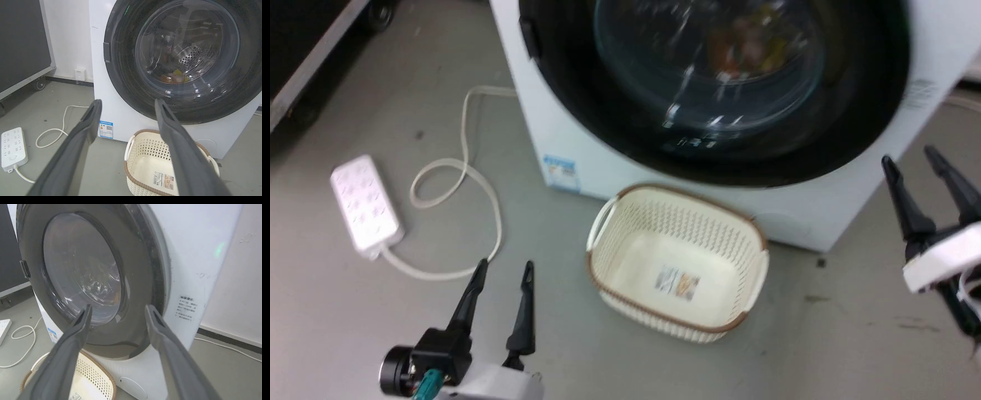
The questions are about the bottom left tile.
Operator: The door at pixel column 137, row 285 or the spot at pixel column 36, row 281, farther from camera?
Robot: Between the door at pixel column 137, row 285 and the spot at pixel column 36, row 281, the one lying at greater depth is the spot at pixel column 36, row 281.
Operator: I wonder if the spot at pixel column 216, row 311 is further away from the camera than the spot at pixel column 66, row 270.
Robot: Yes.
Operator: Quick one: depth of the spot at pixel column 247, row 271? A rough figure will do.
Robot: The camera is separated from the spot at pixel column 247, row 271 by 650 mm.
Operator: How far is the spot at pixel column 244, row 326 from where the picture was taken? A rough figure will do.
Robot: The camera sees the spot at pixel column 244, row 326 at a depth of 763 mm.
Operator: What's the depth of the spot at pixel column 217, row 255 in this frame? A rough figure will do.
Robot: Measured from the camera, the spot at pixel column 217, row 255 is 201 mm away.
